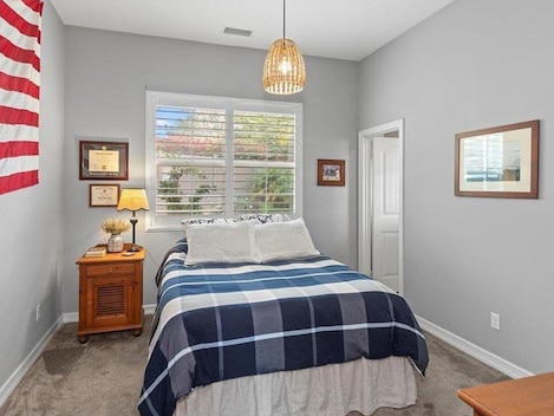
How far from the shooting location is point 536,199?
8.20 feet

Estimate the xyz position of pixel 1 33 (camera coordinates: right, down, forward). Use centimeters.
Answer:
(-166, -105, 202)

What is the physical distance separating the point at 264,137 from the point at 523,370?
3.19 metres

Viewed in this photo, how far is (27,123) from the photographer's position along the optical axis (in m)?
2.41

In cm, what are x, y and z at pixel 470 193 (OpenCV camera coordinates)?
(160, -13, 300)

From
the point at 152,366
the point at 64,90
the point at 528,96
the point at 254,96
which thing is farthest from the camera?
the point at 254,96

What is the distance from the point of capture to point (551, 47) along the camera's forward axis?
2390 millimetres

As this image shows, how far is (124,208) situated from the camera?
3.34 meters

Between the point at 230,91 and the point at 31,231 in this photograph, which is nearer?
the point at 31,231

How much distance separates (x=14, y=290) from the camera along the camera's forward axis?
241cm

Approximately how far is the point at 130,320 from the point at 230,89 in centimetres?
266

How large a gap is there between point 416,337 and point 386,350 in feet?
0.71

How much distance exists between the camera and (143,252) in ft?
11.0

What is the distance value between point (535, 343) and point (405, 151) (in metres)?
2.00

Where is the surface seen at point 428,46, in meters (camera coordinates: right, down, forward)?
(1.45, -1.56, 3.41)

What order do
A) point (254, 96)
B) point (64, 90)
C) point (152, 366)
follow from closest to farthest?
point (152, 366) → point (64, 90) → point (254, 96)

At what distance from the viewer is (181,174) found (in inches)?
153

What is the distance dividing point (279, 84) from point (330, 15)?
143 centimetres

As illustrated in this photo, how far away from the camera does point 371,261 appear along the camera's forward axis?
182 inches

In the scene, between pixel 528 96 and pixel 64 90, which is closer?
pixel 528 96

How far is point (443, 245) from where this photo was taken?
10.9 ft

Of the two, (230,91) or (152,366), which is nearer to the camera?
(152,366)

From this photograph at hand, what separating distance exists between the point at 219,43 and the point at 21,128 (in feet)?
7.66
